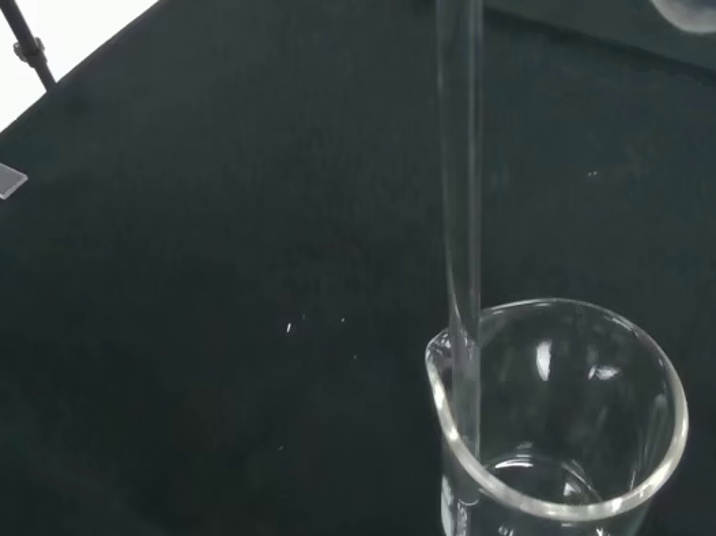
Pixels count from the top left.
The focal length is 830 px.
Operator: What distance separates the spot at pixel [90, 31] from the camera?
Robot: 112.9 cm.
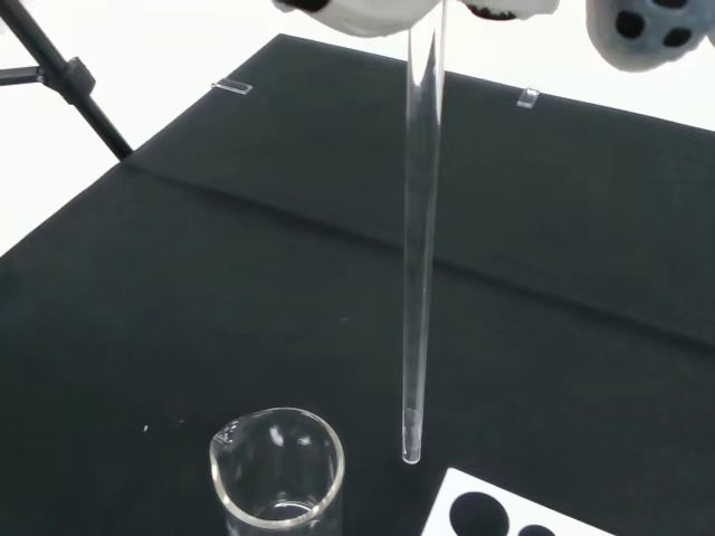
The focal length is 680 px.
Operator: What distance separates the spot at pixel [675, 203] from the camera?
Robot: 66.9 cm.
